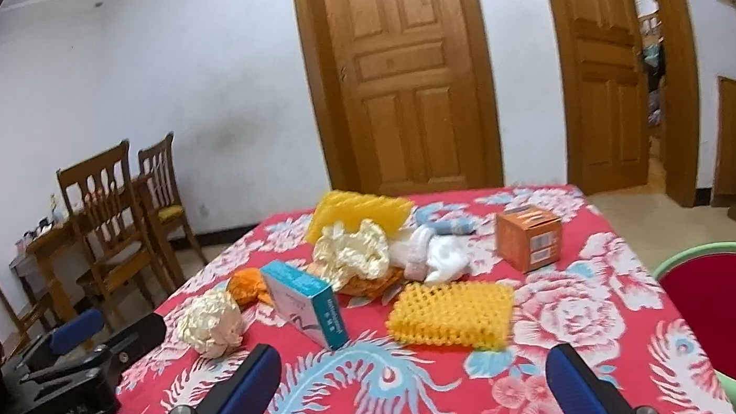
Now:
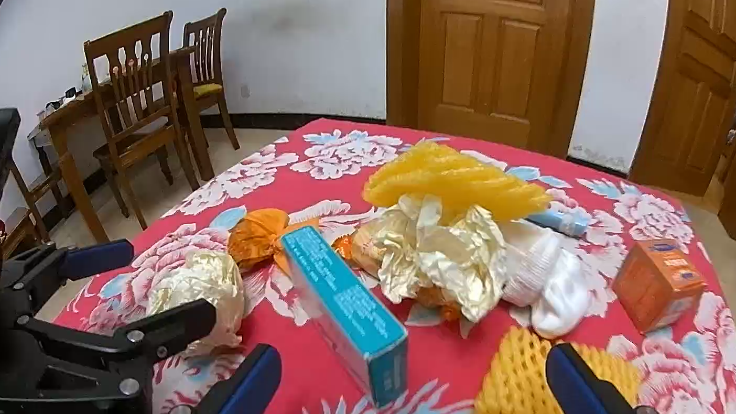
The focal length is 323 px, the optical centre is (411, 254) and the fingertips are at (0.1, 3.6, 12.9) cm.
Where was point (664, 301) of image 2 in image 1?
[524, 242]
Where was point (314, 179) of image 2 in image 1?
[277, 252]
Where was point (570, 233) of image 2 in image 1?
[459, 232]
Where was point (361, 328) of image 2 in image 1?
[306, 288]
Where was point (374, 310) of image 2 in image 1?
[312, 280]
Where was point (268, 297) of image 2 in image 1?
[258, 318]
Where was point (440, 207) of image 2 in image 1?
[342, 224]
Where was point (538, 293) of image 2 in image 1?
[424, 264]
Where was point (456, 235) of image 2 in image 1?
[355, 237]
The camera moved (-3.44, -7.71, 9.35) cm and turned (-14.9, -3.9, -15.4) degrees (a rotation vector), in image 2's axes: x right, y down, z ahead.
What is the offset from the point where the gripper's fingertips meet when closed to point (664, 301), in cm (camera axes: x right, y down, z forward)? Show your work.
In image 1: (524, 242)
Lens distortion: too large to triangulate
Depth by eye: about 14.9 cm
Right of the camera: about 15.3 cm
Down from the camera: about 2.8 cm
From the fingertips = (right, down, depth) - fingertips = (15.3, 2.8, 14.9) - (0.1, 3.6, 12.9) = (15.2, -0.8, 2.0) cm
Would closing now pinch that exact spot? no
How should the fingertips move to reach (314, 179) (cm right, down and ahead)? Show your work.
In image 1: (277, 252)
Lens distortion: small
With the camera's turn undone = (277, 252) rotated by (14.9, 3.9, 15.4) degrees = (313, 134)
Shift in y = 134 - 179 = -45 px
Pixels from centre = 134 - 254 = -120 px
Depth = (focal length * move down - pixels from centre * move ahead) / shift = (323 * (-7.71) - (-120) * 9.35) / (-45) = (-2490.33 - (-1122)) / (-45) = -1368.33 / (-45) = 30.4 cm
Right of the camera: about -9.6 cm
Down from the camera: about -7.5 cm
From the fingertips = (right, down, depth) - fingertips = (-9.6, -7.5, 30.4) - (0.1, 3.6, 12.9) = (-9.7, -11.1, 17.5) cm
Would closing now pinch that exact spot? no
